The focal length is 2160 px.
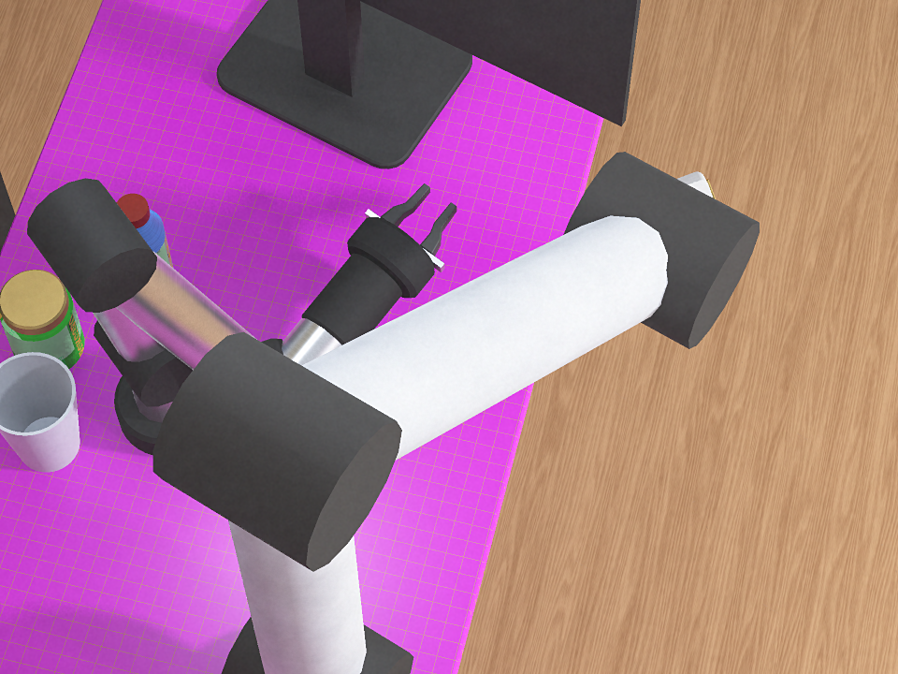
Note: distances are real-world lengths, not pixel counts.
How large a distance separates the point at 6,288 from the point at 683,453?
1225 millimetres

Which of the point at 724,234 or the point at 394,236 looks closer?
the point at 724,234

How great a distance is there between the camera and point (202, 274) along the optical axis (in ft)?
6.788

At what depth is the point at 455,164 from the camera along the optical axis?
212.7cm

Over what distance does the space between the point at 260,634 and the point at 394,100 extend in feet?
2.311

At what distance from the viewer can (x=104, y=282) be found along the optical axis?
5.491 ft

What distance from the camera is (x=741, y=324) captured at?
3.017 m

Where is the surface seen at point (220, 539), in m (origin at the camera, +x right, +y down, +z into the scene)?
(-0.205, 0.182, 1.942)

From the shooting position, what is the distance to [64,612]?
191.0 cm

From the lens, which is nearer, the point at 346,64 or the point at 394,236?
the point at 394,236

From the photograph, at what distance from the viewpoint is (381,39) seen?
7.165 ft

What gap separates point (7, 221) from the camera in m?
3.011

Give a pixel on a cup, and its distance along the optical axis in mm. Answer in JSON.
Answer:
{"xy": [36, 407], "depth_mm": 1979}

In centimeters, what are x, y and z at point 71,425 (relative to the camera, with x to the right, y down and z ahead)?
(-33.4, 7.8, 191.5)

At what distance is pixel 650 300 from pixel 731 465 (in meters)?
1.346

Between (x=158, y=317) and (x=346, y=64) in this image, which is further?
(x=346, y=64)

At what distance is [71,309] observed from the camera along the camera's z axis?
196.4 centimetres

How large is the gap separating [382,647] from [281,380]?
1.478 feet
